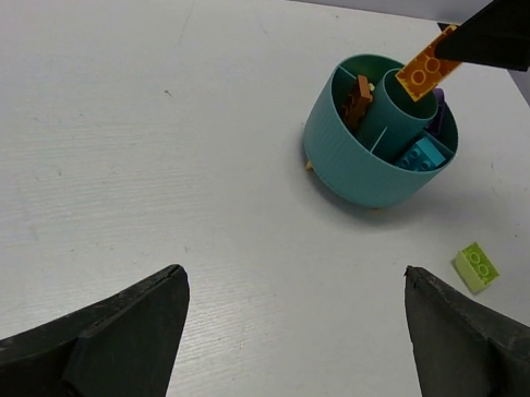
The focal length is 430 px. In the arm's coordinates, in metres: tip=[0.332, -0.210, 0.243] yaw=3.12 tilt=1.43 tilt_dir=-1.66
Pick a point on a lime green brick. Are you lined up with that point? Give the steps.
Lime green brick: at (474, 267)
Where the gripper would land if lowered vertically: (187, 388)
Offset right in the picture ≈ 0.294 m
Offset up in the picture ≈ 0.146 m
Picture right, in the arm's axes = (cos(yaw), sin(yaw)) = (cos(3.12), sin(3.12)) = (-1.000, 0.022)
Picture up, in the arm's axes = (-sin(yaw), cos(yaw)) = (-0.022, -1.000)
Move = offset right * picture right + offset up * picture up = 0.294 * (-1.000, 0.022) + 0.146 * (-0.022, -1.000) = (-0.297, -0.140) m
Target = tip + move = (0.332, -0.210) + (-0.297, -0.140) = (0.035, -0.350) m
Length of the move = sqrt((-0.297)^2 + (-0.140)^2) = 0.328 m
Lined up (within 0.02 m)? 0.328 >= 0.02, so no
